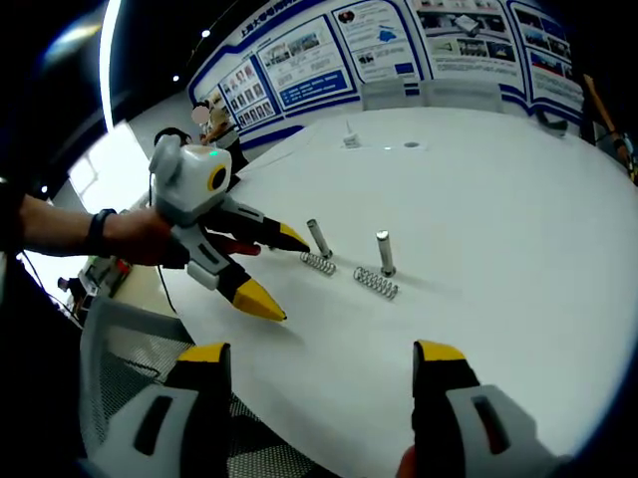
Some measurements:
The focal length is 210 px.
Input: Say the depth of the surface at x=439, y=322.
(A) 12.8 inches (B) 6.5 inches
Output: B
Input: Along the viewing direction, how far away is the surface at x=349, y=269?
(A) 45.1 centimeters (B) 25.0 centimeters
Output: B
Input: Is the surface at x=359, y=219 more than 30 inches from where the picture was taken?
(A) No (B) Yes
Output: A
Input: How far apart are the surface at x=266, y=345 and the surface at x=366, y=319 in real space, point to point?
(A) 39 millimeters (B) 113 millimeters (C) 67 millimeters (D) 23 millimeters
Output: B
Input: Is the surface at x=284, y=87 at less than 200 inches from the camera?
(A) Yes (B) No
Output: A
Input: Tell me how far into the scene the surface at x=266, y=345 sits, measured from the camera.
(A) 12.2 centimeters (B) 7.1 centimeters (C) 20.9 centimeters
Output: C
